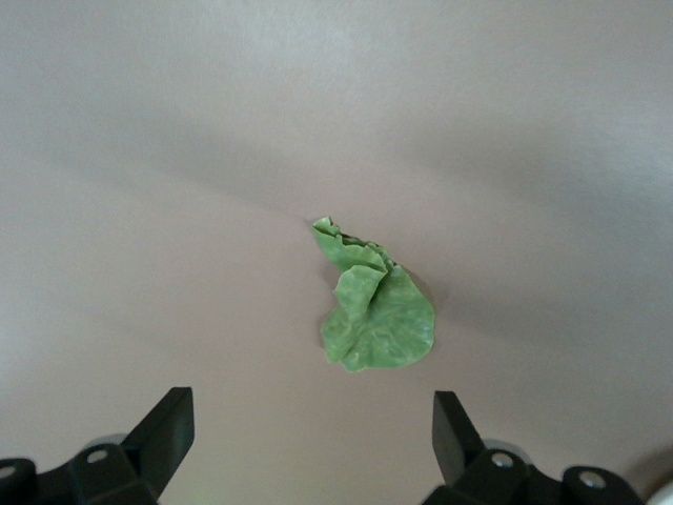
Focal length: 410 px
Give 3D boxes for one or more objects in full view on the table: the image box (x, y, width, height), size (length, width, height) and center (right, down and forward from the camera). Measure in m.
green lettuce leaf: [312, 217, 122, 154]; [0.141, 0.094, 0.024]; [0.031, 0.042, 0.338] m

